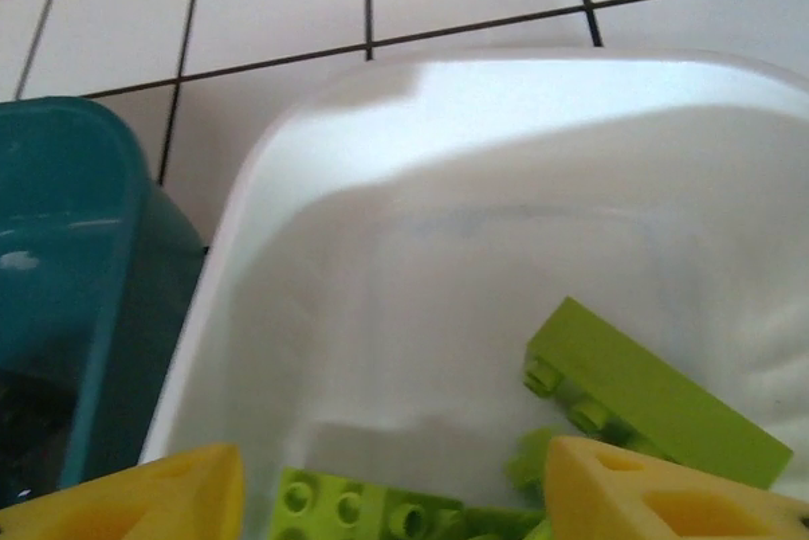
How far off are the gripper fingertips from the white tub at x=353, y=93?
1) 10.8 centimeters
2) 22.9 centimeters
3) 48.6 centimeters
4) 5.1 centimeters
1
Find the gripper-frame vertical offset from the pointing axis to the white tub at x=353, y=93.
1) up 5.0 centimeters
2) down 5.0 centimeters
1
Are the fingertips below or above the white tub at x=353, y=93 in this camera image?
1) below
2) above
1
